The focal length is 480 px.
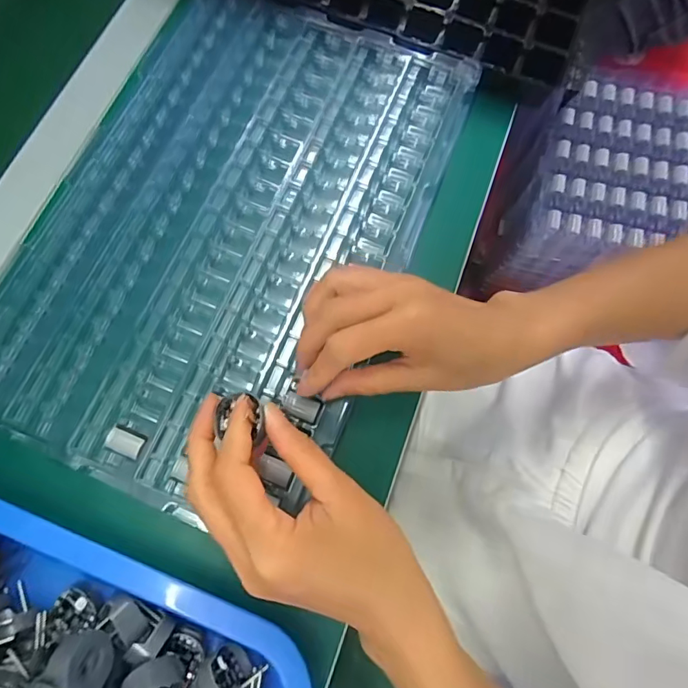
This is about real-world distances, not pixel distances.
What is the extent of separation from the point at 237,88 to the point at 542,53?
23.6 centimetres

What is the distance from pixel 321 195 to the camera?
13.04 inches

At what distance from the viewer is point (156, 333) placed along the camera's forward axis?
11.65 inches

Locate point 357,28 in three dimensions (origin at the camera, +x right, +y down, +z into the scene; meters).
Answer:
(0.010, -0.243, 0.359)

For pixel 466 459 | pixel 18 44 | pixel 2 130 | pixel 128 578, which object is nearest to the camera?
pixel 128 578

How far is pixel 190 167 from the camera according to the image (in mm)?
329

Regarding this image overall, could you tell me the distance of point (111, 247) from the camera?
30.7cm

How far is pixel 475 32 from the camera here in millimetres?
370

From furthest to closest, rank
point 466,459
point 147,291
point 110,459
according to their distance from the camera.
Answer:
point 466,459
point 147,291
point 110,459

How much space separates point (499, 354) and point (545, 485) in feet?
0.48

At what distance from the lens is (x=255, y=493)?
0.678 feet

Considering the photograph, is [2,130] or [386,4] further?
[2,130]

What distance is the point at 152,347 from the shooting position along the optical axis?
0.965ft

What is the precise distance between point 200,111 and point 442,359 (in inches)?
10.02

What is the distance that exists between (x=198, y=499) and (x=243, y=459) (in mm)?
31

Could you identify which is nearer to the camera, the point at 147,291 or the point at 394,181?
the point at 147,291

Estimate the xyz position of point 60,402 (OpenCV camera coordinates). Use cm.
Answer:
(-17.1, 3.5, 28.0)

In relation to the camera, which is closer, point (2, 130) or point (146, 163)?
point (146, 163)

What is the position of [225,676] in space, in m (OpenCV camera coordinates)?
(-0.062, 0.171, 0.249)

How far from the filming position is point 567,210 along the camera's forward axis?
1.593ft

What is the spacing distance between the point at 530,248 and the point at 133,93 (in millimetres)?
388

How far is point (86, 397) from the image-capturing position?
0.925 ft

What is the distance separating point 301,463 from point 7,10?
164.8 centimetres
